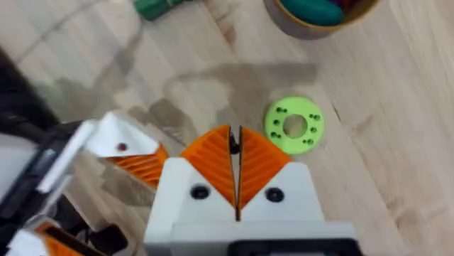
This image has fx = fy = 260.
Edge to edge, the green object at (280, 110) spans 4 inches.
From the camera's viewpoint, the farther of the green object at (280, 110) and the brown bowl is the green object.
